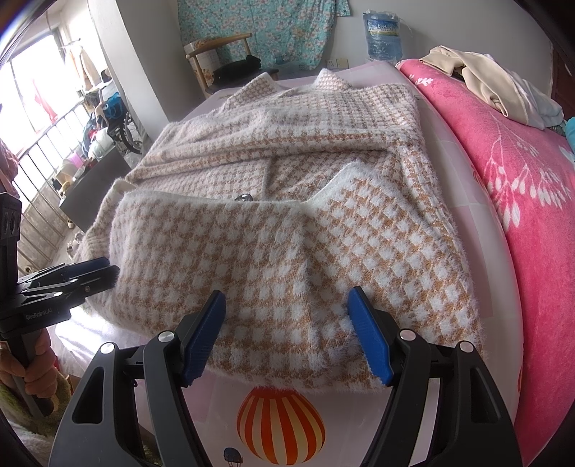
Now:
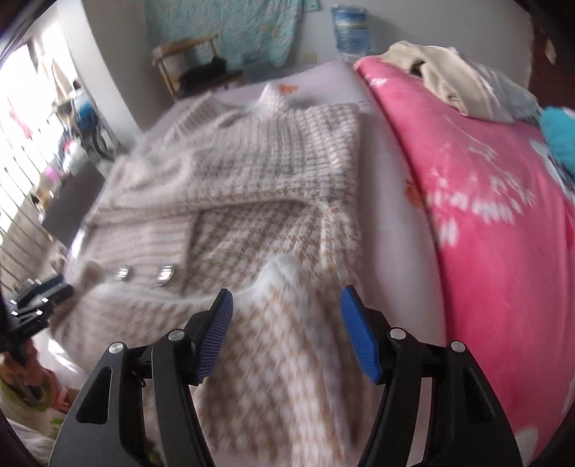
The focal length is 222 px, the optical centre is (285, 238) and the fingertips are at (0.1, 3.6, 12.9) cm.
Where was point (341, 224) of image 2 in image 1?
[421, 164]
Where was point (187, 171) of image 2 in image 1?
[262, 119]
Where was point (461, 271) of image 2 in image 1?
[528, 251]
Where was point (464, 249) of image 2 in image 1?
[528, 230]
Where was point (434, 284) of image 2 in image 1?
[508, 260]
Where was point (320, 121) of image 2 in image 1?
[381, 96]
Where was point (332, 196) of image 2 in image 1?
[410, 142]
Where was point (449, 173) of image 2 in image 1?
[505, 162]
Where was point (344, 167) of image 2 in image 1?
[413, 126]
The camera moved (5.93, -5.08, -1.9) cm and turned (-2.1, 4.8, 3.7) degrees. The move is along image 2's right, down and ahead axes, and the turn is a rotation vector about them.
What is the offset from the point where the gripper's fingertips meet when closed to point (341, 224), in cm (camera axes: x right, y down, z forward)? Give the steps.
Match in image 1: (421, 164)
Lens distortion: too large to triangulate
Estimated depth ≈ 17.1 cm
Right of the camera ≈ 4.5 cm
Down from the camera ≈ -1.1 cm
Offset = (right, down, depth) − fingertips = (4.5, -1.1, 17.1) − (0.1, 3.6, 12.9) = (4.4, -4.7, 4.2) cm
Between the fingers? no
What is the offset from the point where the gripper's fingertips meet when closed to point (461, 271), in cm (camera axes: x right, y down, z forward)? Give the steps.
Match in image 1: (528, 251)
Lens distortion: too large to triangulate
Estimated depth ≈ 14.6 cm
Right of the camera ≈ 15.4 cm
Down from the camera ≈ 2.9 cm
Offset = (right, down, depth) − fingertips = (15.4, 2.9, 14.6) − (0.1, 3.6, 12.9) = (15.3, -0.7, 1.7) cm
Between the fingers? no
